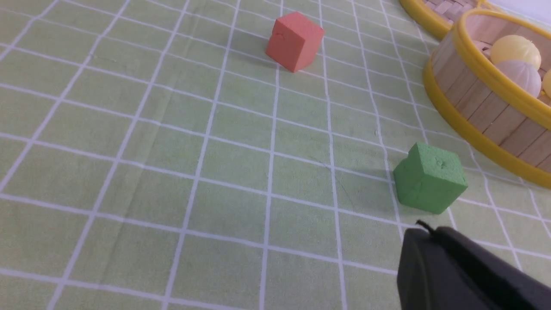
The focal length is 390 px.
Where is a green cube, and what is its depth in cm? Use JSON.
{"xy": [431, 179], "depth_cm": 26.9}
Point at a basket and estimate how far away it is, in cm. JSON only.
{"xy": [486, 112], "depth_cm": 35.7}
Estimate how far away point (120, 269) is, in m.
0.187
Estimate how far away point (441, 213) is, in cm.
29.5
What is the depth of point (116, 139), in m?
0.240
